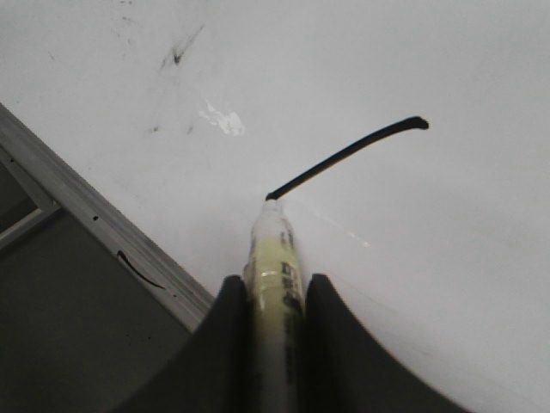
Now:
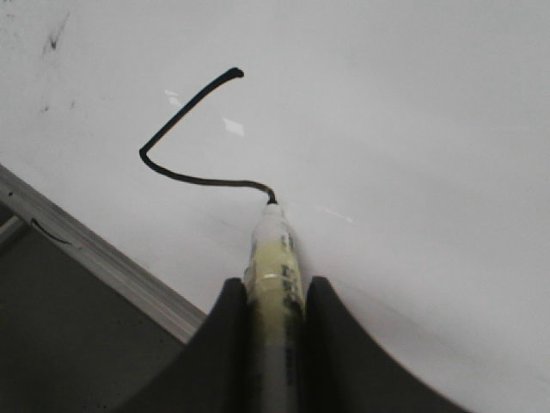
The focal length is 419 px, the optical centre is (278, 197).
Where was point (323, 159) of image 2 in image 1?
[530, 243]
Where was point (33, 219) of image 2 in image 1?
[119, 252]
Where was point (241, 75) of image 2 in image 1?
[423, 124]
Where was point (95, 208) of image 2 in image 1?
[200, 251]
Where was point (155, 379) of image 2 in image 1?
on the gripper
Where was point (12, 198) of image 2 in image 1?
[97, 223]
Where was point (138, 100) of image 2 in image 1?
[277, 135]
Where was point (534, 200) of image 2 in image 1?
out of view
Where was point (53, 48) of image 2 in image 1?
[176, 63]
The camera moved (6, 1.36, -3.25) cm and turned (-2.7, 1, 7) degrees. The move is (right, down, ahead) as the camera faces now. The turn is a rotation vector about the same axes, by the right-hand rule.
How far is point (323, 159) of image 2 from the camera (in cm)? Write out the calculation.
Same point in image 1: (530, 243)
Lens distortion: small
Without the rotation = (530, 243) rotated by (2.7, -1, -7) degrees = (522, 193)
Disparity in x = 522 − 323 = 199 px
Pixels from centre = 522 − 278 = 244 px
Depth = (focal length × move right − pixels from centre × move ahead) ÷ disparity = (419 × 6 − 244 × (-3.25)) ÷ 199 = (2514 − (-793)) ÷ 199 = 3307 ÷ 199 = 16.6 cm
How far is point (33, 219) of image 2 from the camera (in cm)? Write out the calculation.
Same point in image 1: (119, 252)
Lens distortion: small
Without the rotation = (119, 252) rotated by (2.7, -1, -7) degrees = (118, 252)
Disparity in x = 118 − 33 = 85 px
Pixels from centre = 118 − 278 = -160 px
Depth = (focal length × move right − pixels from centre × move ahead) ÷ disparity = (419 × 6 − (-160) × (-3.25)) ÷ 85 = (2514 − 520) ÷ 85 = 1994 ÷ 85 = 23.5 cm
